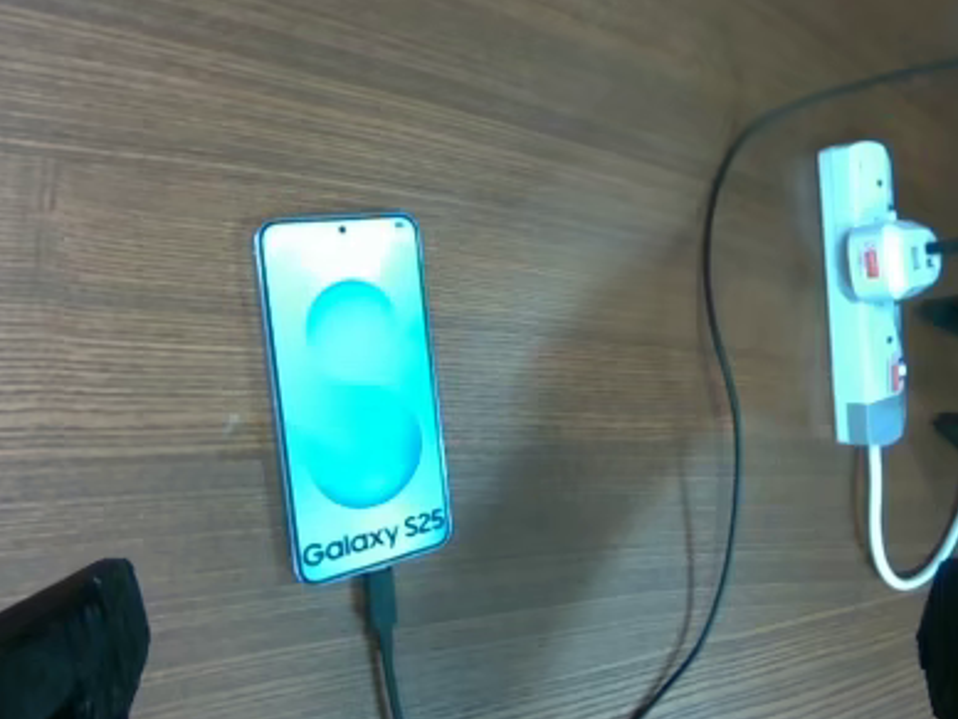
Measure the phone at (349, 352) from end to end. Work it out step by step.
Actual size ~ 14.6 cm
Edges: (334, 218), (375, 567)
Size in the image = sqrt((375 - 334)**2 + (567 - 218)**2) = 351 px
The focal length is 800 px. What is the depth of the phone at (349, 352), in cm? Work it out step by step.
Depth = focal length * actual size / size in the image = 800 * 14.6 / 351 = 33.3 cm
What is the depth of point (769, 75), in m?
0.518
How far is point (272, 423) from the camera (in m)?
0.319
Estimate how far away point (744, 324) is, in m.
0.497
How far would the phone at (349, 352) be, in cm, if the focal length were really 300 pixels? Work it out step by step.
Depth = focal length * actual size / size in the image = 300 * 14.6 / 351 = 12.5 cm
